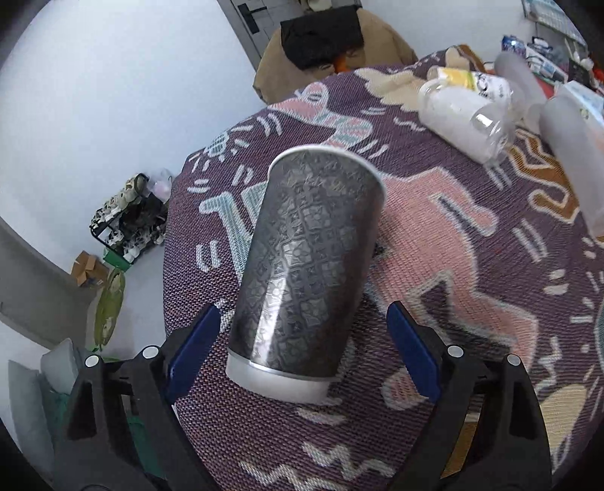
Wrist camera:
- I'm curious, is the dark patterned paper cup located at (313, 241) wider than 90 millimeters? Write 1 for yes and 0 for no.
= 0
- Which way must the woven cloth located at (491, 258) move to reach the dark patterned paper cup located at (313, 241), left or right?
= left
